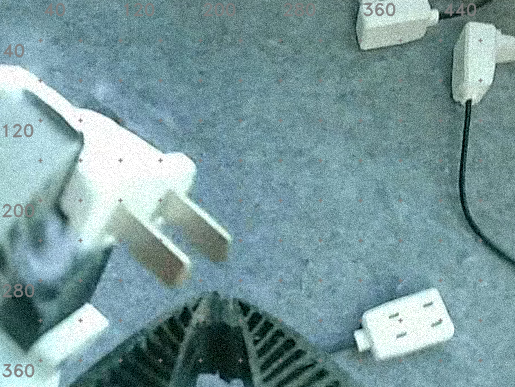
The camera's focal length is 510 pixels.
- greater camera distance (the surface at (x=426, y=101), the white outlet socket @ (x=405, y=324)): the surface at (x=426, y=101)
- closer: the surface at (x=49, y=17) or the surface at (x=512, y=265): the surface at (x=512, y=265)
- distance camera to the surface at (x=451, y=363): 0.315 m
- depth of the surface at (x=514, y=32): 0.383 m
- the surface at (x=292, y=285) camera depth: 0.337 m
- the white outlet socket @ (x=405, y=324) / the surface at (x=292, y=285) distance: 0.075 m
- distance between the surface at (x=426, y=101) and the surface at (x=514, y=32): 0.088 m
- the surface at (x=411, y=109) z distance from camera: 0.370 m
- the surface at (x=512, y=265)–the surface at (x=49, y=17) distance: 0.390 m
